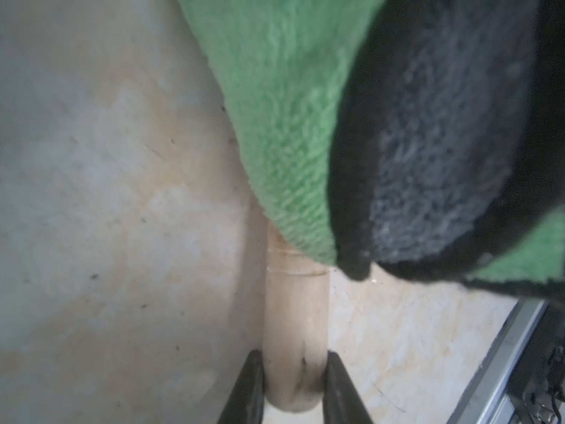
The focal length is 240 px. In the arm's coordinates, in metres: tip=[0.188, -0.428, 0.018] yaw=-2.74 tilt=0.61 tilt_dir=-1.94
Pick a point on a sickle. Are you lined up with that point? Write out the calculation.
Sickle: pixel (295, 322)
Going straight down, the gripper lands at: (286, 358)
Error right in the image ≈ -0.005 m, ignoring height (the point only appears right of the landing spot because of the viewpoint)
Error up in the image ≈ 0.022 m
Image right, in the arm's axes = (cos(yaw), sin(yaw)) = (cos(-2.74), sin(-2.74)) = (-0.920, -0.391)
Image up, in the arm's axes = (-sin(yaw), cos(yaw)) = (0.391, -0.920)
Move = error right × image right + error up × image up = -0.005 × (-0.920, -0.391) + 0.022 × (0.391, -0.920) = (0.013, -0.018) m
New position = tip + move = (0.188, -0.428) + (0.013, -0.018) = (0.201, -0.446) m
Distance to move = √(0.013² + (-0.018)²) = 0.022 m
Lined up (within 0.02 m)? 0.022 ≥ 0.02, so no
